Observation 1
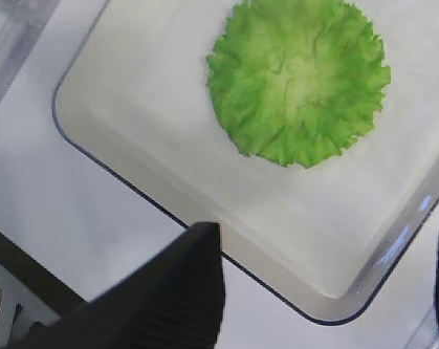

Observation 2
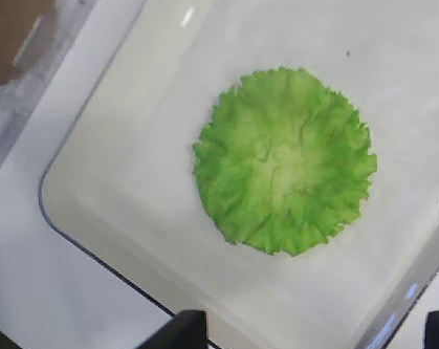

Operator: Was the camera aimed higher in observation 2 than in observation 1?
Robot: yes
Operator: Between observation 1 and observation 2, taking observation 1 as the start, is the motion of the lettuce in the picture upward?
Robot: no
